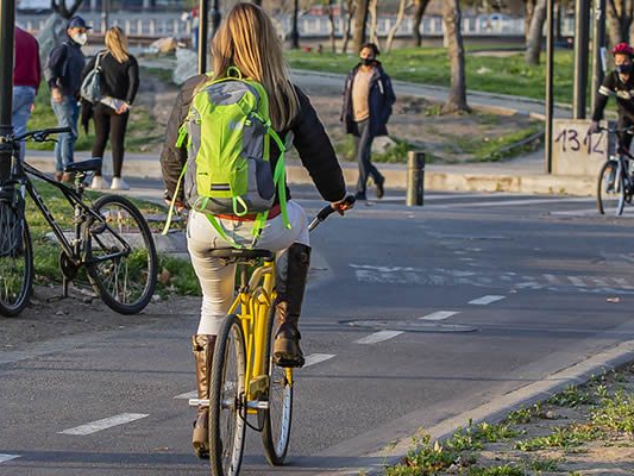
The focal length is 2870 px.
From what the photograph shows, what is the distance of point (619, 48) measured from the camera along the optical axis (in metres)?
37.5

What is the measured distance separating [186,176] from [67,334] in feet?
24.0

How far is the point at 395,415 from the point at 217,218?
3.56m

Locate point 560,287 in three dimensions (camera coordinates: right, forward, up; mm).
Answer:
(2085, 24547, -422)

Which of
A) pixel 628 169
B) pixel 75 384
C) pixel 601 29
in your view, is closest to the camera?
pixel 75 384

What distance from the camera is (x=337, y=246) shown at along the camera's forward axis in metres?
28.9

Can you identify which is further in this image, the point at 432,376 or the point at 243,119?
the point at 432,376

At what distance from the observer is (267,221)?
424 inches

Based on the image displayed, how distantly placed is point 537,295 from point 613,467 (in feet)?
40.7

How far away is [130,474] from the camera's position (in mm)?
11311

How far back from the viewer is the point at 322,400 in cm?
1455

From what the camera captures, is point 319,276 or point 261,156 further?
point 319,276

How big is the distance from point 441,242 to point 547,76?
2095 centimetres

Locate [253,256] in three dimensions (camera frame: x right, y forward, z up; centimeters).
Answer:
(-24, 1074, -7)

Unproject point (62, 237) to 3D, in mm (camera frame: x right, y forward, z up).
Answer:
(-1660, 18748, 4)

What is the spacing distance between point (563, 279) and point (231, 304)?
1470cm

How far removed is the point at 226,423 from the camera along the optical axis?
1053 centimetres

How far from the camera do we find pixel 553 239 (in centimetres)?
3147

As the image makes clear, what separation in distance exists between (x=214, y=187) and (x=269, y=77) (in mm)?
602

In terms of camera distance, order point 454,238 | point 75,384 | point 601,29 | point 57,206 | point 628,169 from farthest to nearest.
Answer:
1. point 601,29
2. point 628,169
3. point 454,238
4. point 57,206
5. point 75,384

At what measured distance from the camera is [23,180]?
18265 mm

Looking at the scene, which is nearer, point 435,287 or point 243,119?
point 243,119

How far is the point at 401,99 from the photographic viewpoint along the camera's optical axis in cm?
6686
